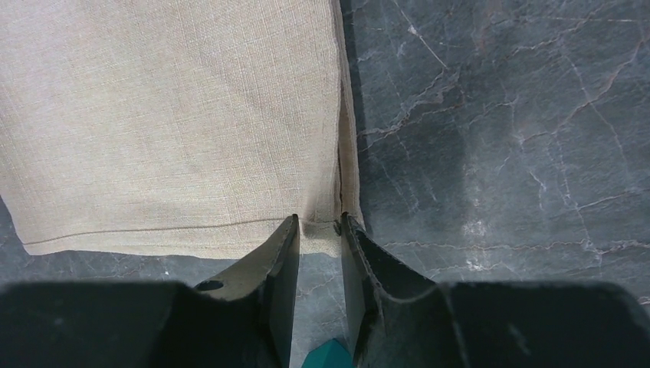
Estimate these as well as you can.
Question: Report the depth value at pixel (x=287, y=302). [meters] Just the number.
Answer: 0.100

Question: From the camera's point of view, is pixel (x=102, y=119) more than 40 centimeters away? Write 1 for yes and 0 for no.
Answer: 0

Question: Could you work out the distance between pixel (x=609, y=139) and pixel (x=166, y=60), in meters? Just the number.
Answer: 0.196

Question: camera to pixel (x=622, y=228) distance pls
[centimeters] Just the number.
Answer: 13.0

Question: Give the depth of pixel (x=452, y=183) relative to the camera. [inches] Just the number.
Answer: 5.7

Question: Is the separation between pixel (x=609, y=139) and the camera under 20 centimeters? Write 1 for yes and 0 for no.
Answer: 1

